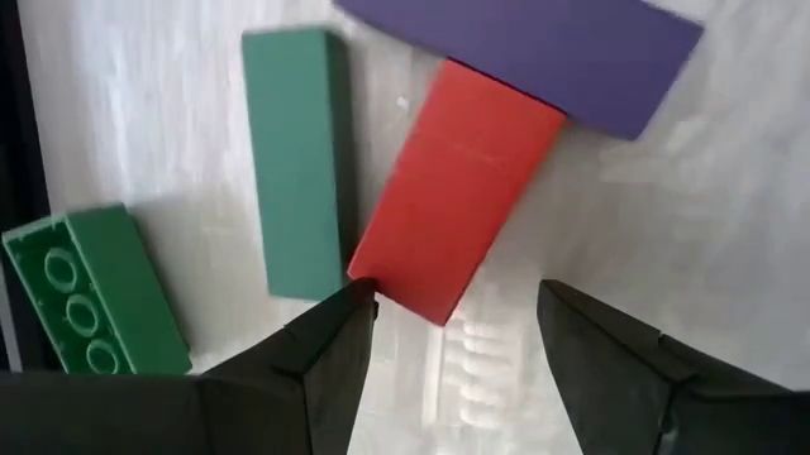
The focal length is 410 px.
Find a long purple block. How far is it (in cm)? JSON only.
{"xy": [591, 54], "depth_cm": 8.5}
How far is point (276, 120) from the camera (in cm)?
10.7
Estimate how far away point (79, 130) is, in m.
0.14
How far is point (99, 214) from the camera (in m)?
0.13
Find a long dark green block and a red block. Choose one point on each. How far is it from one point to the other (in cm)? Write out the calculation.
Long dark green block: pixel (296, 58), depth ~ 10.2 cm
Red block: pixel (485, 132), depth ~ 9.1 cm
Difference across the image ~ 5.0 cm
Depth difference = 10.2 - 9.1 = 1.1 cm
Total distance = sqrt(difference across the image**2 + depth difference**2) = sqrt(5.0**2 + 1.1**2) = 5.1 cm
